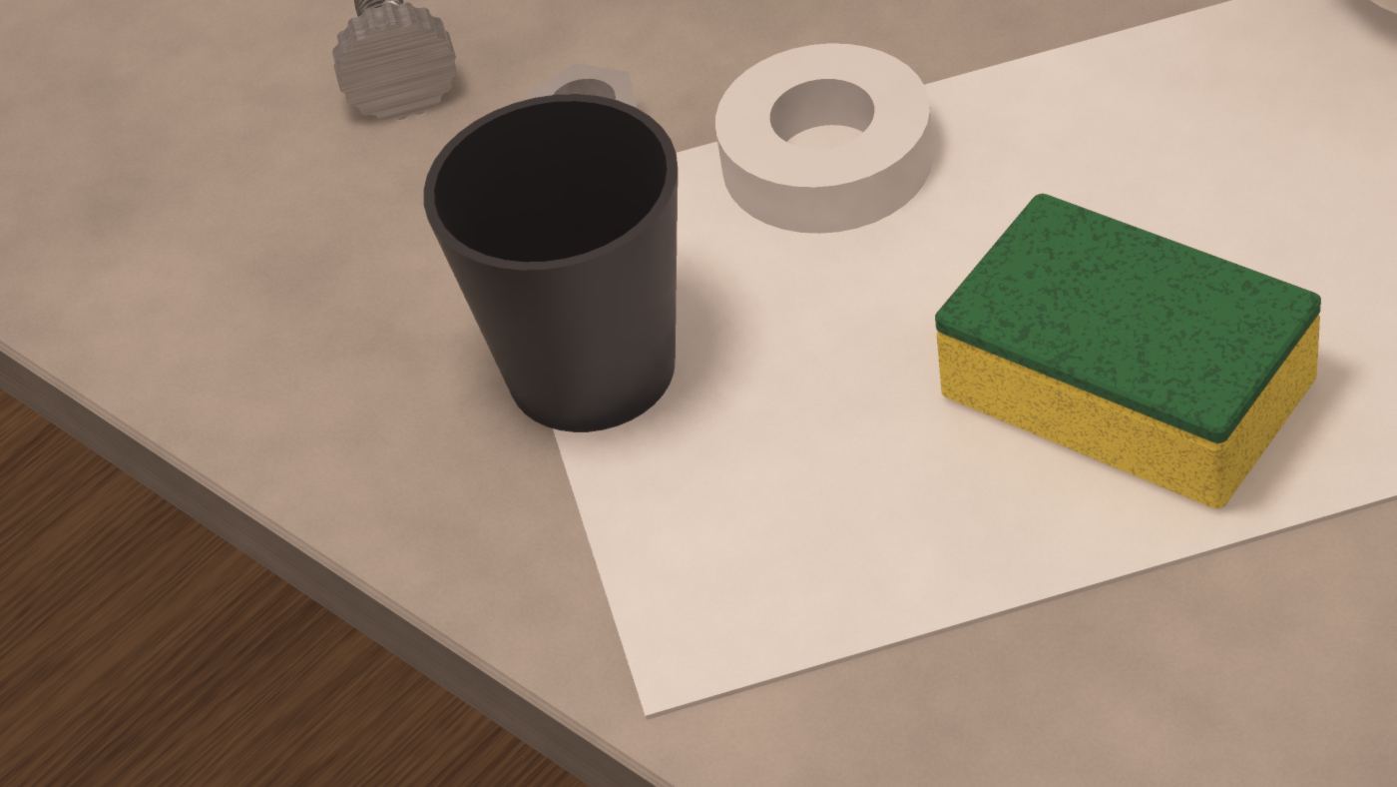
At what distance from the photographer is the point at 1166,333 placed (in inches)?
29.40

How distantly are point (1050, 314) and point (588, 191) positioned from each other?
0.452 ft

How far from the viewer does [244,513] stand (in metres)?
0.794

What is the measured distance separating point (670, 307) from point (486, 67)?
17.0 centimetres

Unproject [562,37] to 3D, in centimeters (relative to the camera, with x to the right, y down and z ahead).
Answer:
(-4.5, -11.7, 91.9)

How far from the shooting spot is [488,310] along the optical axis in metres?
0.757

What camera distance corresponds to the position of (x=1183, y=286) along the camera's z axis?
29.84 inches

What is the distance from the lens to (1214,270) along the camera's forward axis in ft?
2.495

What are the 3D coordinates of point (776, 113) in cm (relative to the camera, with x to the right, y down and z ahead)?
(2.4, -8.6, 85.6)

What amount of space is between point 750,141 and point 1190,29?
150 millimetres

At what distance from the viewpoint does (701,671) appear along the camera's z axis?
730 millimetres

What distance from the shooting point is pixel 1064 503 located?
75.4 centimetres

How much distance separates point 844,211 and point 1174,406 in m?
0.143

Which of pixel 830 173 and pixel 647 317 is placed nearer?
pixel 647 317

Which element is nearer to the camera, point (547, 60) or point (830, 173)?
point (830, 173)

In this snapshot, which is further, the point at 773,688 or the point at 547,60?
the point at 547,60

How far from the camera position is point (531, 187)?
79.3 centimetres
